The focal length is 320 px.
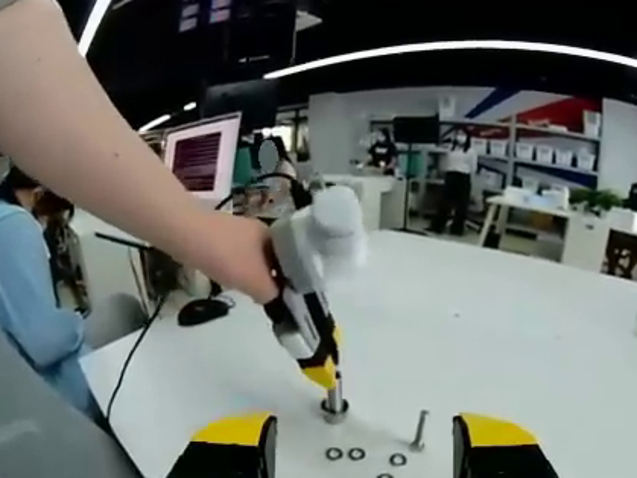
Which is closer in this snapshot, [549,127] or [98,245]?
[98,245]

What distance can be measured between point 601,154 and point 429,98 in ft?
10.282

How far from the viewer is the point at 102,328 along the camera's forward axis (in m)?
0.679

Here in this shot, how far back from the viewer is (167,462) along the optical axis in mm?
271

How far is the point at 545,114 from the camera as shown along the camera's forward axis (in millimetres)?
3958

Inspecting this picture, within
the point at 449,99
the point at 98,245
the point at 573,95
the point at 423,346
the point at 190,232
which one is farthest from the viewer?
the point at 449,99

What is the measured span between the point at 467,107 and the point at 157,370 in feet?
18.947

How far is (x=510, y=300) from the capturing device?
0.651 m

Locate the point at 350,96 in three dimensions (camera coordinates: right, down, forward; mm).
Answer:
(584, -2929, 6114)

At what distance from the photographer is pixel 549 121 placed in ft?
12.848

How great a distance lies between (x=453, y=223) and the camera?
429.6cm

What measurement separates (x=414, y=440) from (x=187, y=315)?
1.579ft

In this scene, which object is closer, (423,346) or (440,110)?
(423,346)

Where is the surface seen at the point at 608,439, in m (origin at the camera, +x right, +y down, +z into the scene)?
(0.369, 0.248, 0.219)

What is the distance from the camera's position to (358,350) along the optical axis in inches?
19.52

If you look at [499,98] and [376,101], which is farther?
[376,101]

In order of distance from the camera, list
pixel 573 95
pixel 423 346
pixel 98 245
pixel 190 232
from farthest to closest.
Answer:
pixel 573 95 → pixel 98 245 → pixel 423 346 → pixel 190 232

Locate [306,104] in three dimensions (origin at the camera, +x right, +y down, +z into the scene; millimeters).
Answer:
(-329, -3047, 6823)

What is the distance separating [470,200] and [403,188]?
4.534 ft

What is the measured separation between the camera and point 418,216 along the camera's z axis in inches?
181.34

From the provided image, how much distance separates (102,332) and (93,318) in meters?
0.049

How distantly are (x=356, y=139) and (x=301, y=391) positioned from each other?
618.8 centimetres

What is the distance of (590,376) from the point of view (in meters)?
0.347
